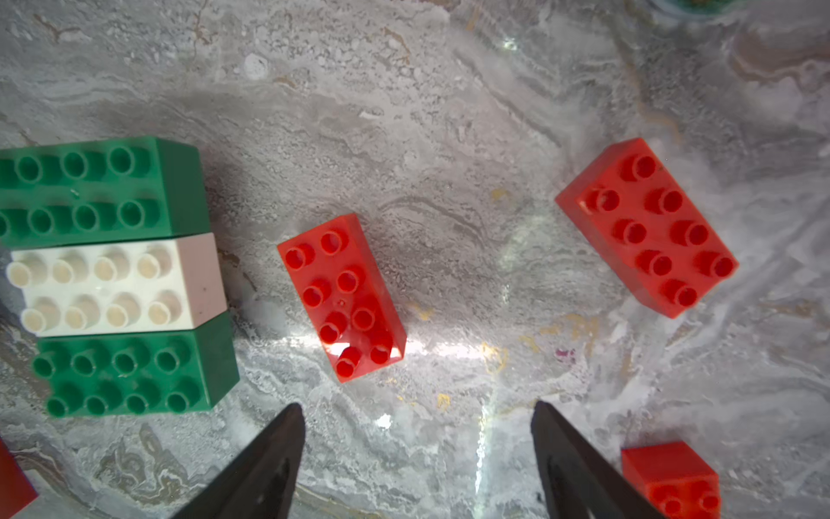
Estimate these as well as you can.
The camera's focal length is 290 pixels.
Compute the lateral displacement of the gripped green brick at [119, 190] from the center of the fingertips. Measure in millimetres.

I'd say 102 mm left.

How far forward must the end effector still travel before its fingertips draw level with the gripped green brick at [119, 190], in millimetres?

Approx. 35 mm.

